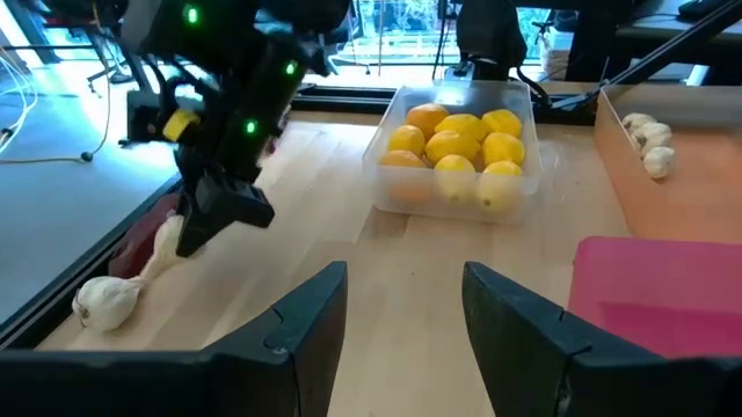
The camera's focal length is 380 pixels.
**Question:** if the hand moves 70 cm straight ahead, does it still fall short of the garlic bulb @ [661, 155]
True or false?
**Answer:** False.

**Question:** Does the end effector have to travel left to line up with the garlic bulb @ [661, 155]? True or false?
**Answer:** False.

